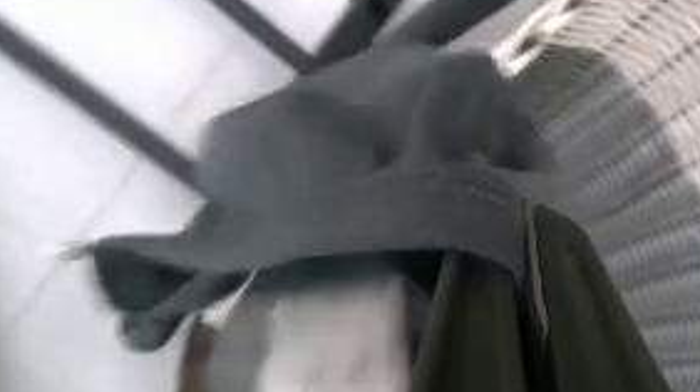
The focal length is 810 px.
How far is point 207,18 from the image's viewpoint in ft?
2.353

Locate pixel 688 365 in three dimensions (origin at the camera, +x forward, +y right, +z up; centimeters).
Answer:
(54.9, 24.5, -12.3)

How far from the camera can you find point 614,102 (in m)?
0.520

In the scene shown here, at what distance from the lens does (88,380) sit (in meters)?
0.642

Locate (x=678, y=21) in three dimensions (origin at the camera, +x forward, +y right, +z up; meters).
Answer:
(0.458, 0.193, 0.103)

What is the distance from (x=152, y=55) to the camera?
696mm

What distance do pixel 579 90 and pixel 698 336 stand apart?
192mm

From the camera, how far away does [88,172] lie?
66.5 cm

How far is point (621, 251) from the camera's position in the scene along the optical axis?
1.899ft

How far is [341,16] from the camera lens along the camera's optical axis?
76.5cm

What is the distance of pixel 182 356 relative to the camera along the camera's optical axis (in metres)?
0.659

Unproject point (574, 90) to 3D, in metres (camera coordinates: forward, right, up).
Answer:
(0.529, 0.151, 0.070)

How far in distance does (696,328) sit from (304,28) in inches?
17.04

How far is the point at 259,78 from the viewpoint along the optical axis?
2.385 feet

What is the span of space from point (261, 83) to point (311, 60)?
0.166 feet
